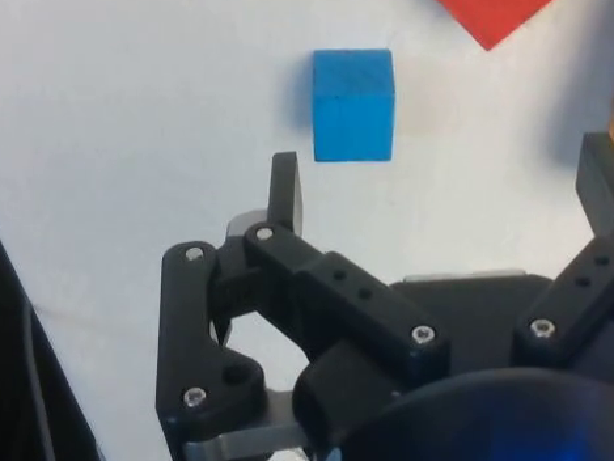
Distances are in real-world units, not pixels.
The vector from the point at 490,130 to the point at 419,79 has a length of 6.5 centimeters.
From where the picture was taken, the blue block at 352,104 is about 46.9 centimeters away.
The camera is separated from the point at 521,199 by 58.0 centimeters.
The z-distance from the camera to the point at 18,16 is 49.5 centimeters.
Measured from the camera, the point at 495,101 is 52.4 centimeters away.
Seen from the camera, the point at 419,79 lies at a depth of 51.4 centimeters.
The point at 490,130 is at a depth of 54.0 centimeters.
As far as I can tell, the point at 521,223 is 59.5 centimeters from the camera.
